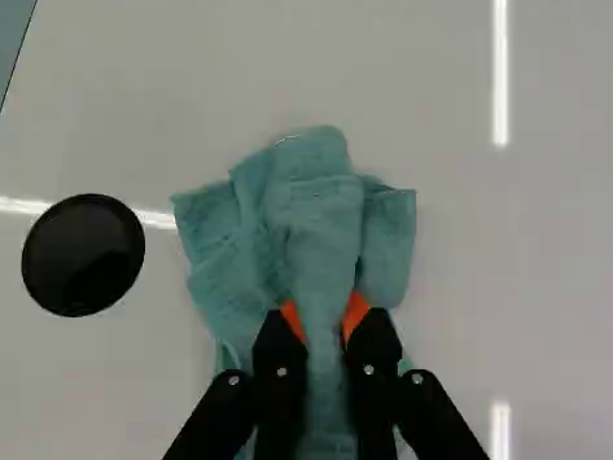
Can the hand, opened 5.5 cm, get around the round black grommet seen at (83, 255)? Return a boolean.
false

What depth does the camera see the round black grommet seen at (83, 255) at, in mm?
around 223 mm

